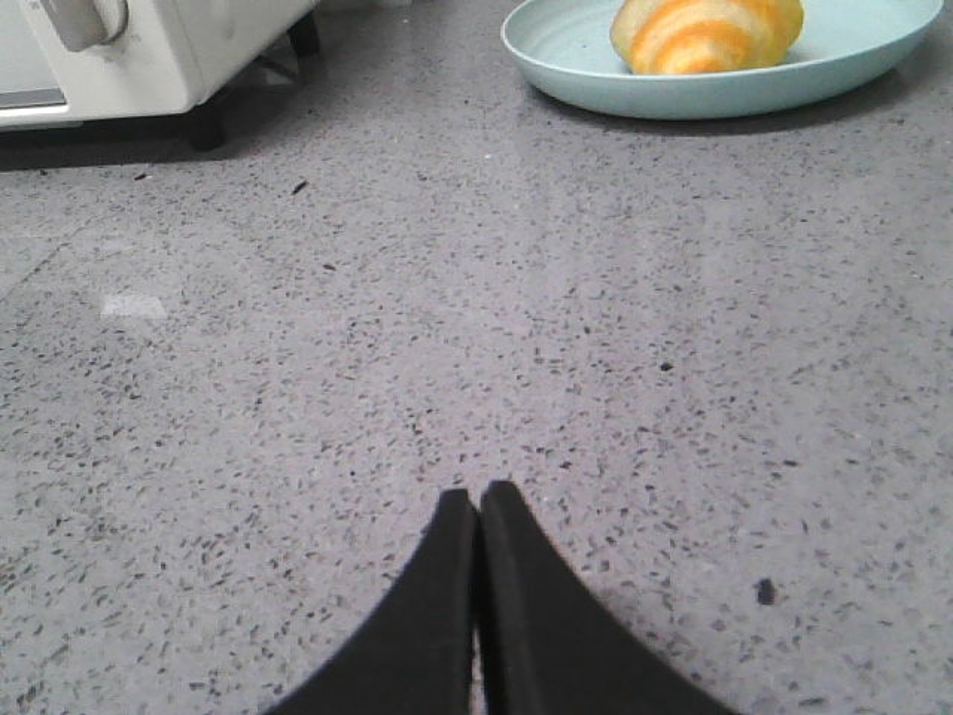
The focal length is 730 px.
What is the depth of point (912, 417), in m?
0.176
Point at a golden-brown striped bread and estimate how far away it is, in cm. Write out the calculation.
Pixel: (709, 33)
Opposite edges: (612, 37), (797, 37)
Apparent size = 797 - 612 = 185 px
Real size: about 8.3 cm
Depth = focal length * real size / apparent size = 730 * 8.3 / 185 = 32.8 cm
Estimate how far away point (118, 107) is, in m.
0.339
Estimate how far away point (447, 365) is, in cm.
21.4
